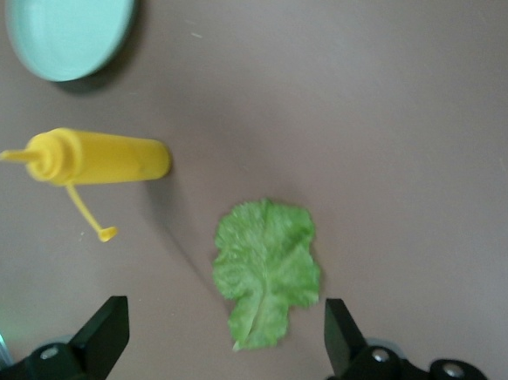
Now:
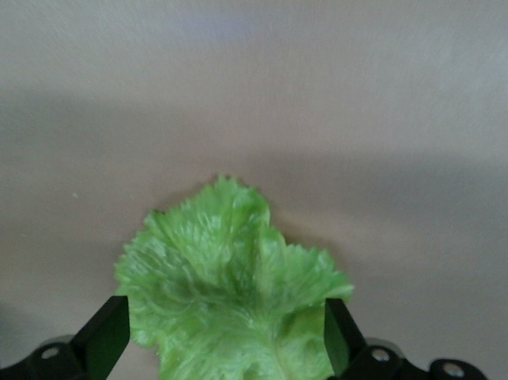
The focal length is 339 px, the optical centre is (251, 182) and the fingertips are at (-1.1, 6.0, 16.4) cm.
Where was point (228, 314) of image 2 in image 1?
[260, 262]
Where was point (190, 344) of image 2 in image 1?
[235, 261]
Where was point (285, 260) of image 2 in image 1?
[302, 258]
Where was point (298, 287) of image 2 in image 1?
[297, 274]
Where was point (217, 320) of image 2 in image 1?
[253, 261]
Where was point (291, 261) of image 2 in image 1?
[303, 262]
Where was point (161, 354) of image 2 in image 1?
[219, 255]
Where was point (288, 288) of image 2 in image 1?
[293, 271]
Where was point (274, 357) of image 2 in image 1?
[260, 298]
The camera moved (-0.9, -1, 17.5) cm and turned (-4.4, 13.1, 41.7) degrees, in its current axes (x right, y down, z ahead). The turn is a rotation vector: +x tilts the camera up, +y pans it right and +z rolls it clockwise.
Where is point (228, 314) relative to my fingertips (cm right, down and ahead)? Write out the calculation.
In image 1: (260, 262)
Lens distortion: small
With the camera's turn undone = (260, 262) rotated by (4.4, -13.1, -41.7) degrees = (231, 238)
Disparity in y = 238 - 314 = -76 px
Pixels from centre = 238 - 182 = 56 px
Depth = (focal length * move down - pixels from centre * move ahead) / disparity = (339 * (-1) - 56 * 17.5) / (-76) = (-339 - 980) / (-76) = -1319 / (-76) = 17.4 cm
Right of the camera = (x - centre x) * depth / focal length = (228 - 251) * 17.4 / 339 = -1.2 cm
Down from the camera = (y - centre y) * depth / focal length = (314 - 182) * 17.4 / 339 = 6.8 cm
From the fingertips = (right, down, depth) - fingertips = (-1.2, 6.8, 17.4) - (-1.1, 6.0, 16.4) = (-0.1, 0.8, 1.0) cm
Between the fingers? maybe
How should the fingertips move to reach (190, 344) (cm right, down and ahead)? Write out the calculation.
In image 1: (235, 261)
Lens distortion: small
With the camera's turn undone = (235, 261) rotated by (4.4, -13.1, -41.7) degrees = (212, 255)
Disparity in y = 255 - 344 = -89 px
Pixels from centre = 255 - 182 = 73 px
Depth = (focal length * move down - pixels from centre * move ahead) / disparity = (339 * (-1) - 73 * 17.5) / (-89) = (-339 - 1277.5) / (-89) = -1616.5 / (-89) = 18.2 cm
Right of the camera = (x - centre x) * depth / focal length = (190 - 251) * 18.2 / 339 = -3.3 cm
Down from the camera = (y - centre y) * depth / focal length = (344 - 182) * 18.2 / 339 = 8.7 cm
From the fingertips = (right, down, depth) - fingertips = (-3.3, 8.7, 18.2) - (-1.1, 6.0, 16.4) = (-2.2, 2.7, 1.8) cm
Between the fingers? no
